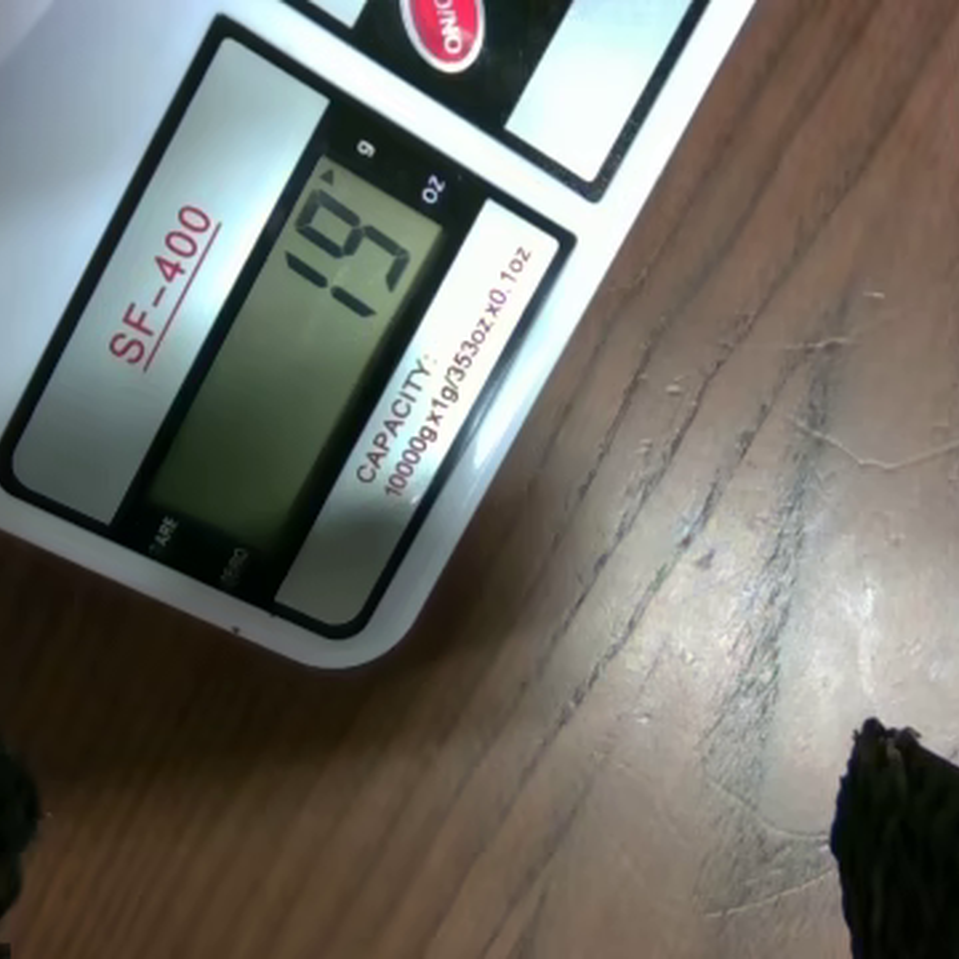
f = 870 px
Relative to where the gripper currently aims, the scale @ (174, 315) lies 1.4 inches to the left and 1.6 inches up.
I can touch the display @ (334, 289) with my fingertips by moving 0.6 inches to the left, 1.7 inches up and 1.9 inches forward.
The scale @ (174, 315) lies ahead of the gripper tips, along the gripper axis, by 1.7 inches.
